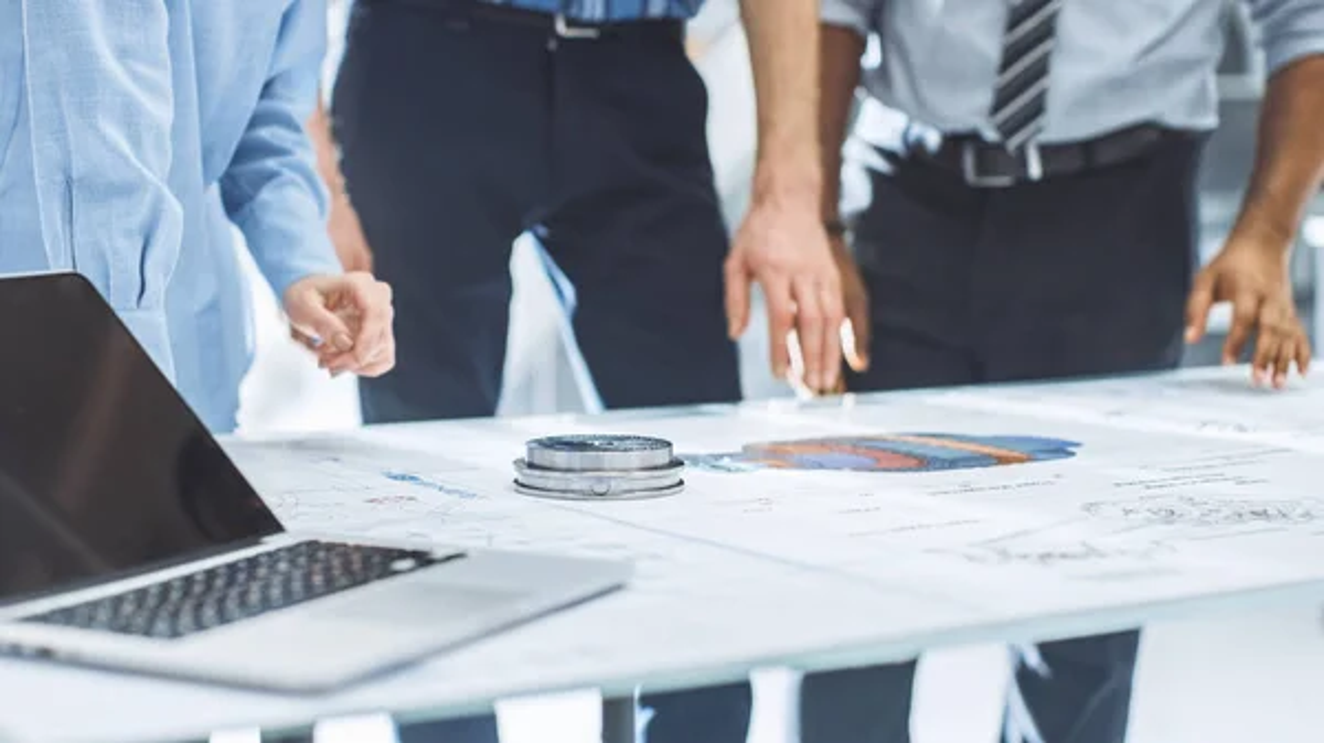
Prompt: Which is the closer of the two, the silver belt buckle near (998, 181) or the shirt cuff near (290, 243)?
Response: the shirt cuff

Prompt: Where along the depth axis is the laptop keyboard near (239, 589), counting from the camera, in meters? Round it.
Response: 1.31 meters

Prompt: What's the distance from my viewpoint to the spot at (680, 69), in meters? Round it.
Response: 2.46 meters

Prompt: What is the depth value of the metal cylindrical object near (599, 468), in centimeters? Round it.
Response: 161 centimeters

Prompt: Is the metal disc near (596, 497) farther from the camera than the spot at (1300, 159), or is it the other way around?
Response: the spot at (1300, 159)

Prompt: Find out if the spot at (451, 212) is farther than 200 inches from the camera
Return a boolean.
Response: false

